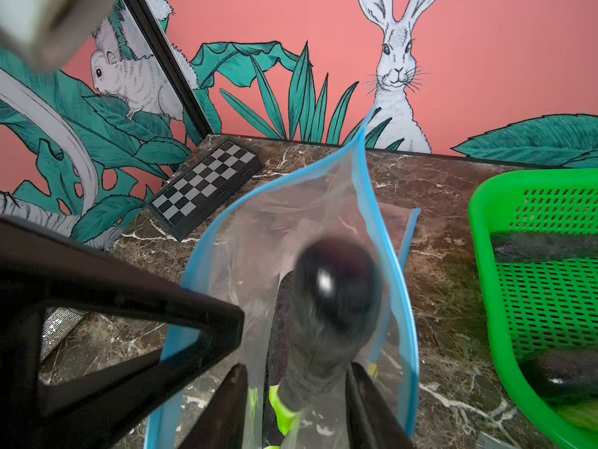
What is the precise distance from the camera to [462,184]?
0.436 metres

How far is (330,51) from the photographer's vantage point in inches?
18.38

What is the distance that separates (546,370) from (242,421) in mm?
307

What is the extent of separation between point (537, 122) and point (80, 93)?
82.5cm

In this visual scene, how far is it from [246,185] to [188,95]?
326mm

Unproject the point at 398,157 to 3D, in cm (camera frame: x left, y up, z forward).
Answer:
(-19.8, 12.2, 50.5)

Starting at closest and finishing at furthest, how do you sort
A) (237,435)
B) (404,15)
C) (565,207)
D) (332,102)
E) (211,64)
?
(237,435), (565,207), (404,15), (332,102), (211,64)

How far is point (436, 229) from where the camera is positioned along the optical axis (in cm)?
39.9

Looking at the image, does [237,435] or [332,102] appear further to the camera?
[332,102]

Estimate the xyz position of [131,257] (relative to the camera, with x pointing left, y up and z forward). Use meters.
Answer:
(0.346, -0.064, 0.509)

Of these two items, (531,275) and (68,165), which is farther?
(68,165)

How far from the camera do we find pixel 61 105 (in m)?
0.472

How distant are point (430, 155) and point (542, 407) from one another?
1.367 feet

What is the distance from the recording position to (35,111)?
443mm

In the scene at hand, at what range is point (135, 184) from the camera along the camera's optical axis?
62.0cm

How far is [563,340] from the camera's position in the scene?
281 millimetres

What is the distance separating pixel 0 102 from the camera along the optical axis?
40.6 cm
